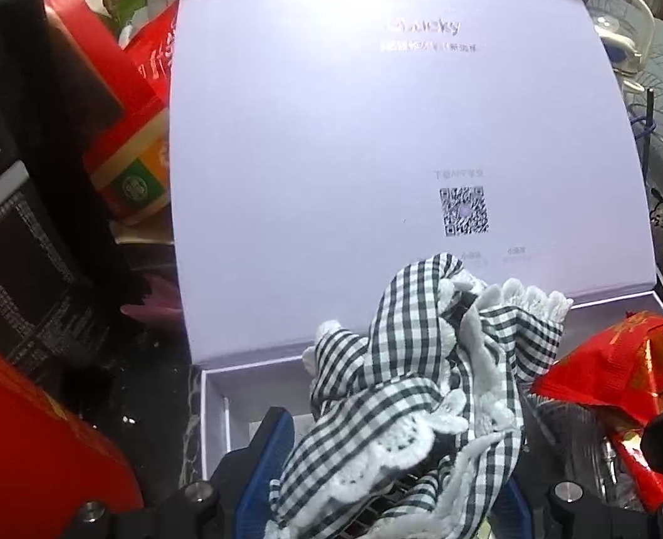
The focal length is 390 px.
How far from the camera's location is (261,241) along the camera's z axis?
0.139 metres

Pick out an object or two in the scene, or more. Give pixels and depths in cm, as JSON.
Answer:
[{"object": "red snack packet", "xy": [631, 363], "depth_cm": 9.4}, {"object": "open lavender box", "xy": [211, 412], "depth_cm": 13.3}, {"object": "box lid", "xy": [381, 142], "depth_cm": 14.2}]

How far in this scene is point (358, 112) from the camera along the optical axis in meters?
0.143

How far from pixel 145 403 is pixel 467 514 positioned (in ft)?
0.615

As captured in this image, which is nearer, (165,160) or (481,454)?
(481,454)

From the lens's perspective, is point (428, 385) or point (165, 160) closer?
point (428, 385)

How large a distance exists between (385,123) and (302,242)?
0.187ft

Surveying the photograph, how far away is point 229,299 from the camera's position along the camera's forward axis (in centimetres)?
13.8

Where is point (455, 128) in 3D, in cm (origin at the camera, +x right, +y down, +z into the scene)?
(4.9, -5.9, 14.4)

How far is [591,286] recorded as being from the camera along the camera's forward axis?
144 mm

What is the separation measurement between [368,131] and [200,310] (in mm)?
92

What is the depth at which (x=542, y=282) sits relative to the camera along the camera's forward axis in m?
0.143

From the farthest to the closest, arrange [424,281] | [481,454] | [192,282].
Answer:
[192,282]
[424,281]
[481,454]

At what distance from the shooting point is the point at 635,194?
148mm

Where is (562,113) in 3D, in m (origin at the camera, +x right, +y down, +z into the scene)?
(0.104, -0.078, 0.147)

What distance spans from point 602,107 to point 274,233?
0.564ft

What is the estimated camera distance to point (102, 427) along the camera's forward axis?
181 millimetres

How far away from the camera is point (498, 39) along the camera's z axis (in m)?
0.147
